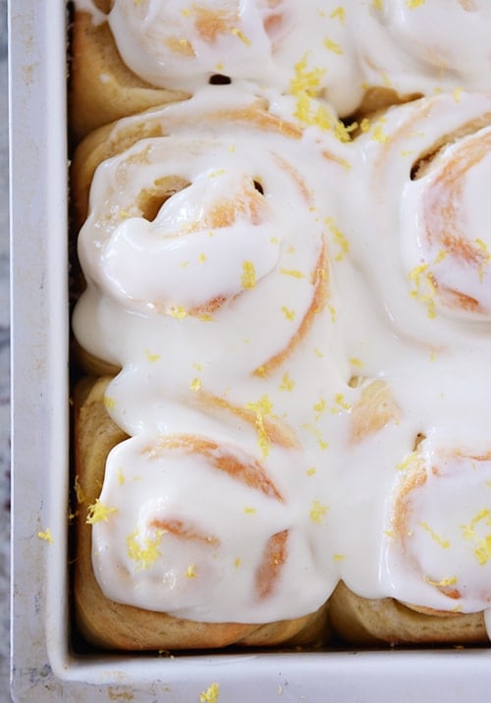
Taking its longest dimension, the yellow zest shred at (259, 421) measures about 16 mm.
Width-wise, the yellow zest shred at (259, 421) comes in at 5 mm.
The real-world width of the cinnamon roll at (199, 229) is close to 82 mm.
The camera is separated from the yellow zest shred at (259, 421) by 429 mm.
